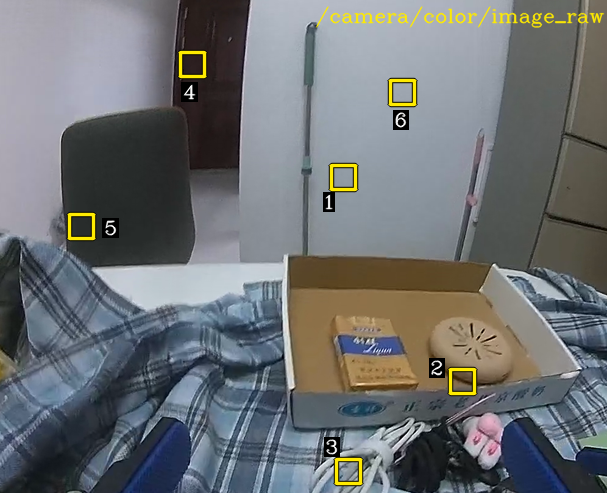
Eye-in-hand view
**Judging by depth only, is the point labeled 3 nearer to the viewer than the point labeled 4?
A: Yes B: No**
A

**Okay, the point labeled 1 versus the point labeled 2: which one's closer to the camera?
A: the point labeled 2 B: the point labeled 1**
A

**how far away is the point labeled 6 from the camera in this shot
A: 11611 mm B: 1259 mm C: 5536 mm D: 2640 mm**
B

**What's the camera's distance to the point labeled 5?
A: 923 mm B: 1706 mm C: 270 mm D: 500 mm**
A

